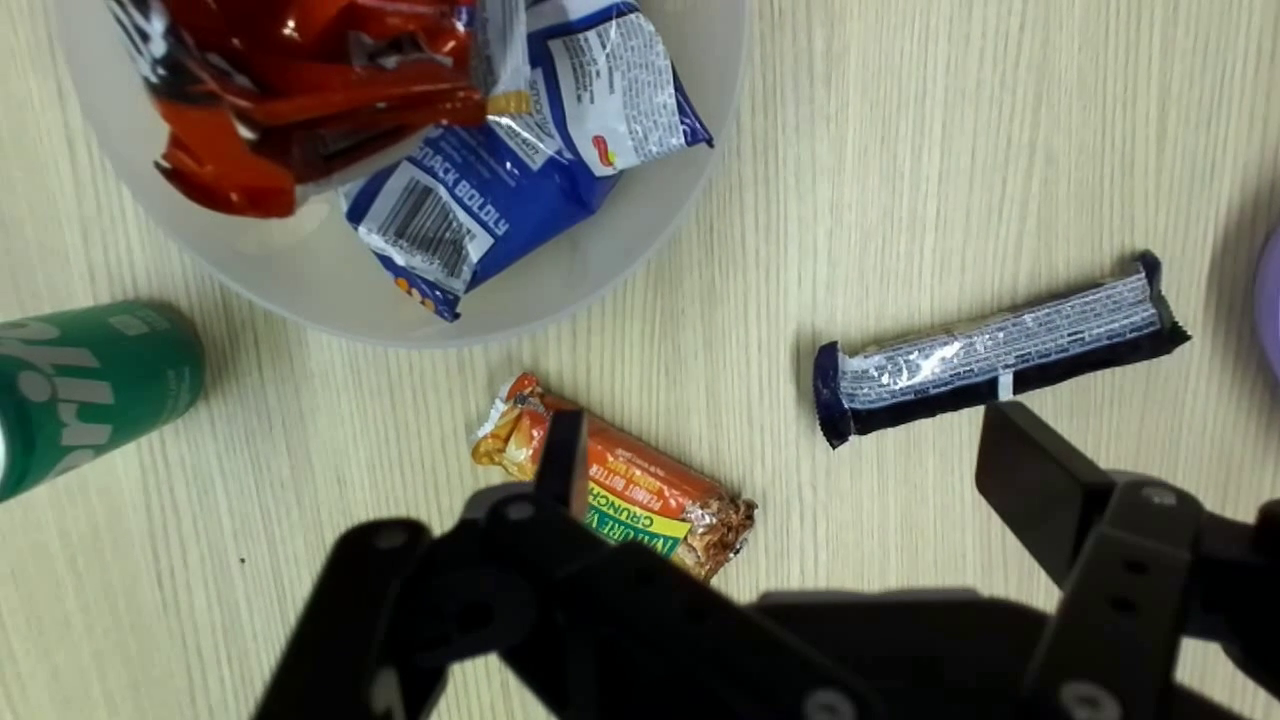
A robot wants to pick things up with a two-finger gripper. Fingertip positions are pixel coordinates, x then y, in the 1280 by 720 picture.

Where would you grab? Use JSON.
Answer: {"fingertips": [[977, 288], [1001, 414]]}

